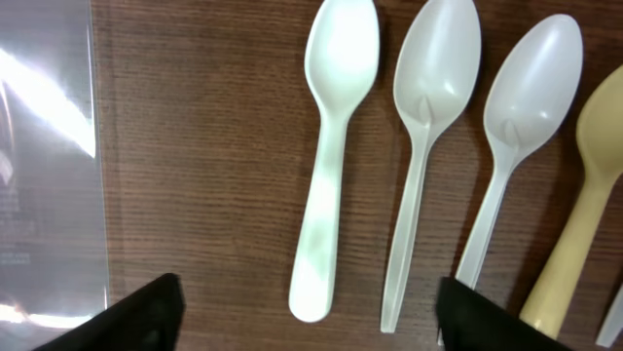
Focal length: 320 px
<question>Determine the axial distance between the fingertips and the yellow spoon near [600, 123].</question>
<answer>approximately 7.2cm</answer>
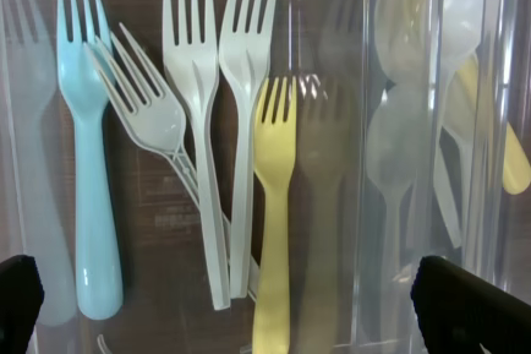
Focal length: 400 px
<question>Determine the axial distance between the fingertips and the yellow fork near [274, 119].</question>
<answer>approximately 11.9cm</answer>
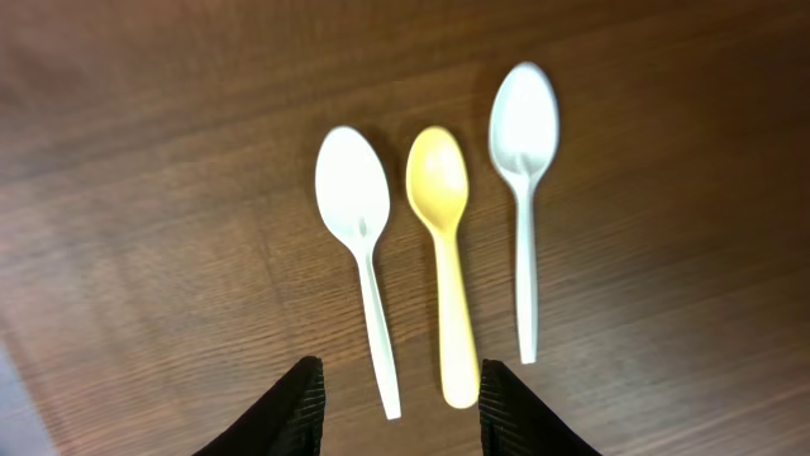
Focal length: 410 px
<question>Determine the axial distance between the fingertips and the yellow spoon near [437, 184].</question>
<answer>approximately 13.8cm</answer>
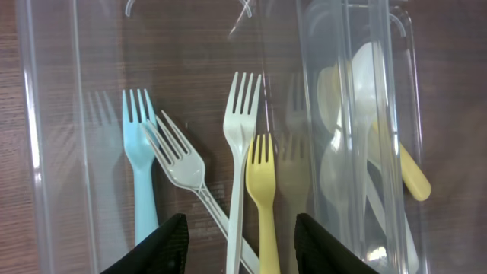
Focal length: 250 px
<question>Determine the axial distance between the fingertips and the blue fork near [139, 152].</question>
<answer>approximately 8.7cm</answer>
